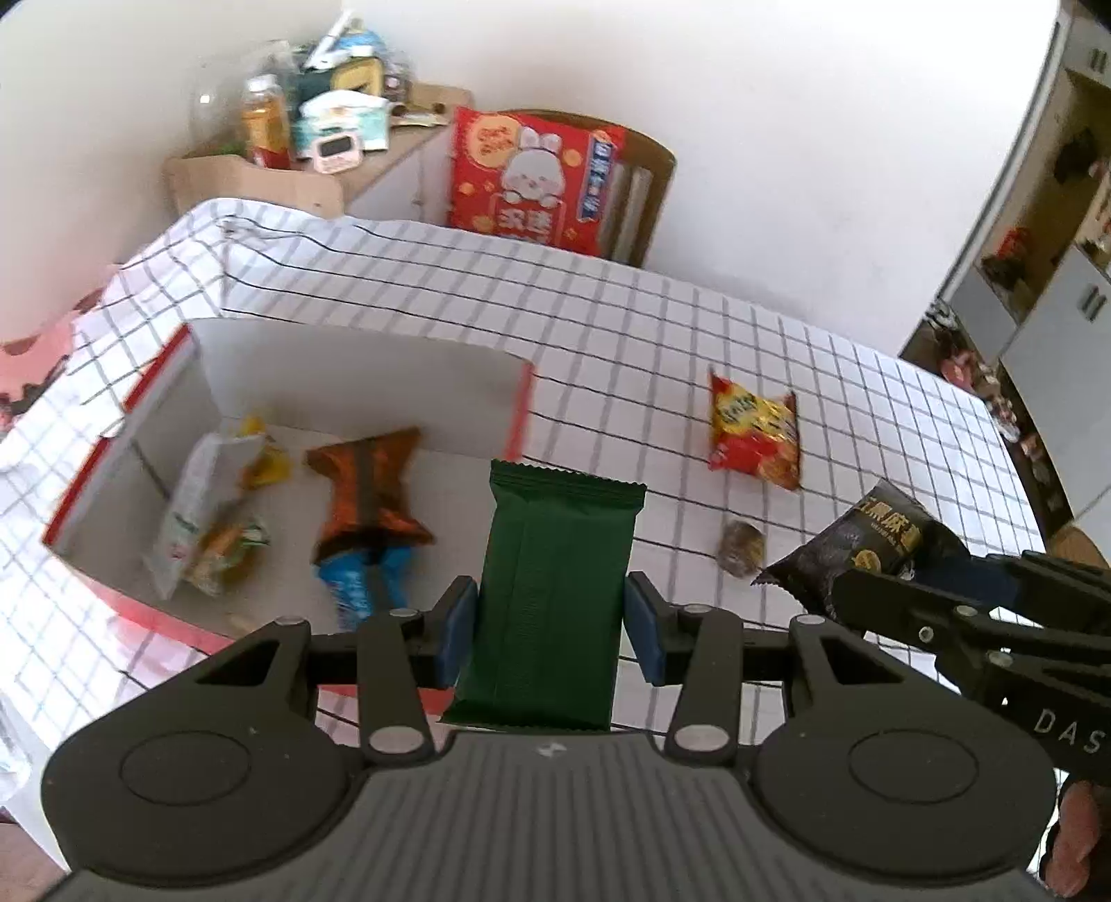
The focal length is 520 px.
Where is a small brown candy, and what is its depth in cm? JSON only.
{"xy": [741, 547], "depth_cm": 36.2}
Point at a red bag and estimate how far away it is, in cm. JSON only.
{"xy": [753, 433], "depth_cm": 39.5}
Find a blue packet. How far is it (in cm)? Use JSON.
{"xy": [362, 579], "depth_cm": 29.1}
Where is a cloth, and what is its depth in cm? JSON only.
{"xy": [867, 431], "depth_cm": 49.9}
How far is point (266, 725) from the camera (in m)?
0.057
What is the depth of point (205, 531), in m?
0.291
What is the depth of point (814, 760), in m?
0.051
